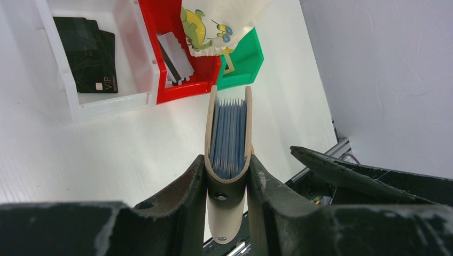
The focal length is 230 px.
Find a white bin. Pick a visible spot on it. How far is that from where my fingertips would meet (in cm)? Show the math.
Where the fingertips would meet: pixel (227, 157), depth: about 14.9 cm
White bin: pixel (117, 13), depth: about 36.7 cm
Forward = object depth - fingertip depth = 36.7 - 14.9 = 21.8 cm
Right of the fingertips: about -18.0 cm
Down from the fingertips: about -20.4 cm
Total distance = sqrt(forward^2 + right^2 + down^2) = sqrt(21.8^2 + (-18.0)^2 + (-20.4)^2) = 34.9 cm
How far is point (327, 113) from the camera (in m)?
0.796
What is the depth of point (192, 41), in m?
0.301
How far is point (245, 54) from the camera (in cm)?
51.1
